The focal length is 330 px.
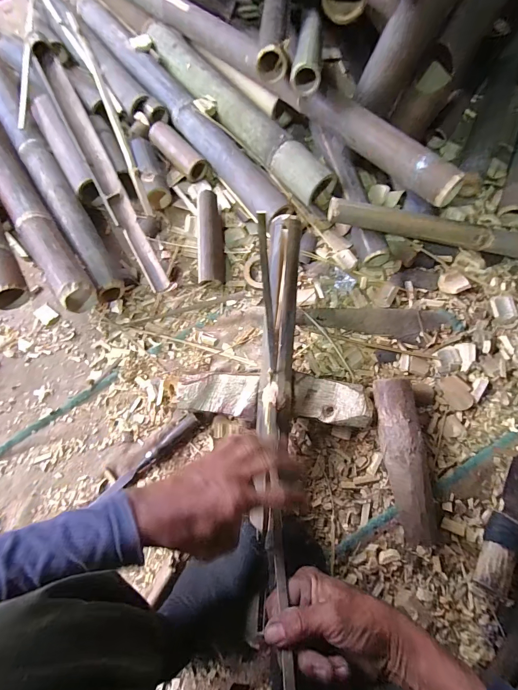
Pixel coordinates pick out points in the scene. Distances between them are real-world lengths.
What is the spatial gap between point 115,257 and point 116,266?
0.036 meters

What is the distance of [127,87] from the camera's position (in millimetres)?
726

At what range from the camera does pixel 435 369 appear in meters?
0.600

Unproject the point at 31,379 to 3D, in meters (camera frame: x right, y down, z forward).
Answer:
(-0.432, 0.066, 0.620)

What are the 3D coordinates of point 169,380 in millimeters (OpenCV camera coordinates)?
(-167, 66, 605)

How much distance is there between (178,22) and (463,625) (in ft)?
4.215

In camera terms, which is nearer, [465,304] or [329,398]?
[329,398]

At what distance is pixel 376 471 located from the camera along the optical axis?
562 millimetres

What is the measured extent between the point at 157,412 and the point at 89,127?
0.621 m

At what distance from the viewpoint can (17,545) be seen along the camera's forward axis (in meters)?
0.285

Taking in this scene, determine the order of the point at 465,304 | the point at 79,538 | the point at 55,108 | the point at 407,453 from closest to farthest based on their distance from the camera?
the point at 79,538, the point at 407,453, the point at 465,304, the point at 55,108

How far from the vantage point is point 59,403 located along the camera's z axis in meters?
0.604

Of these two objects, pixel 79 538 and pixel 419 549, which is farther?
pixel 419 549

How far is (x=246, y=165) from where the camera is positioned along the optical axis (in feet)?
2.167

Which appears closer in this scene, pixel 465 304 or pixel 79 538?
pixel 79 538

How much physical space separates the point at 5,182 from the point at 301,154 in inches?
22.69

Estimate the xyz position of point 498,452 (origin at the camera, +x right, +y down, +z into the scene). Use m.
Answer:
(0.409, 0.184, 0.557)

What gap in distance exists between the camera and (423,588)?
0.510 metres

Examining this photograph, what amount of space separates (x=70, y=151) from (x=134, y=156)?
134 mm

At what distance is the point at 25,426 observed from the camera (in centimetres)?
59.1

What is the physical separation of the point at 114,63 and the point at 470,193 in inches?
33.13

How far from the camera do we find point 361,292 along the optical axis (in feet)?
2.091

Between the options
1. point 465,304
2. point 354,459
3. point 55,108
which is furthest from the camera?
point 55,108
